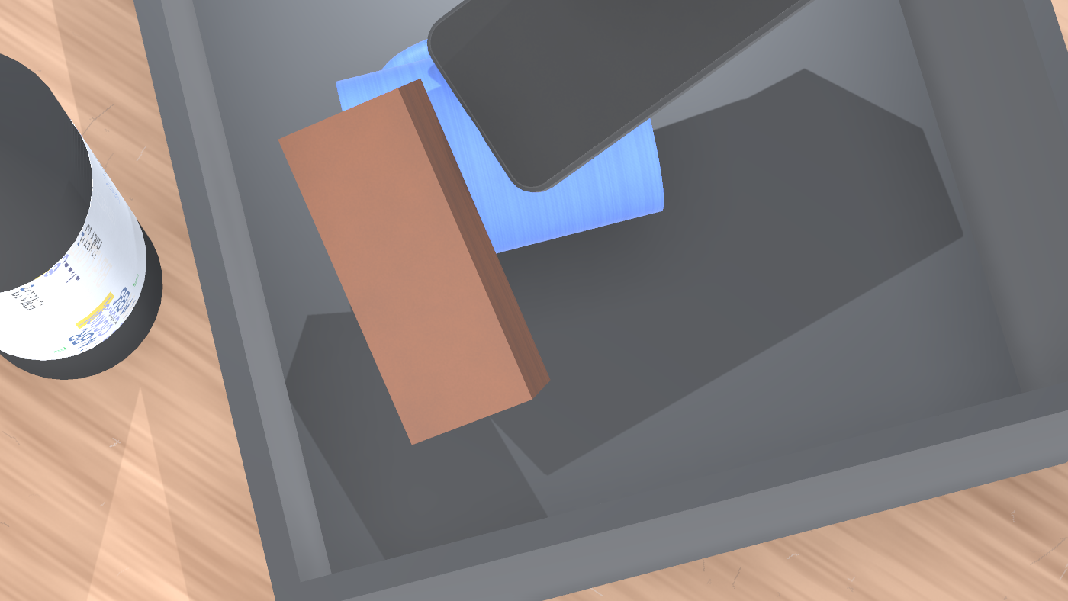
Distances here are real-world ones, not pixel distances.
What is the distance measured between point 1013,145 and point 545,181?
0.559 feet

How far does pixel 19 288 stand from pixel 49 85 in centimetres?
19.3

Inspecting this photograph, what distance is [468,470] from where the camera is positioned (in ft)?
3.067

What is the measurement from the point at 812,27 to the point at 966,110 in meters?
0.089

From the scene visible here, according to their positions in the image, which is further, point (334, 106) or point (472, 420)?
point (334, 106)

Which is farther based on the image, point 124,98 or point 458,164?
point 124,98

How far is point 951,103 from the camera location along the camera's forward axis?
934 mm

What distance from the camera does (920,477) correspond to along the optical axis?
848mm

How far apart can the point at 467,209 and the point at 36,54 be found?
0.228 metres

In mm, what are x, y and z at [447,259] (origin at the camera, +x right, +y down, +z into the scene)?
(-31, -15, 843)

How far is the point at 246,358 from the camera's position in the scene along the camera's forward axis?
2.543 feet

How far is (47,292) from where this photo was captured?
32.34 inches

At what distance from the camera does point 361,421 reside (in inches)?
36.99

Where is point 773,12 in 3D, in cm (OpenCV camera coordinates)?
(8.5, -10.2, 84.3)

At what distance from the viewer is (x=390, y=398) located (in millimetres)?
942

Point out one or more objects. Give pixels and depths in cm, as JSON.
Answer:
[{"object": "block", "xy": [416, 262], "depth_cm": 84.6}]

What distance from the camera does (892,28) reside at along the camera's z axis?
3.197 feet
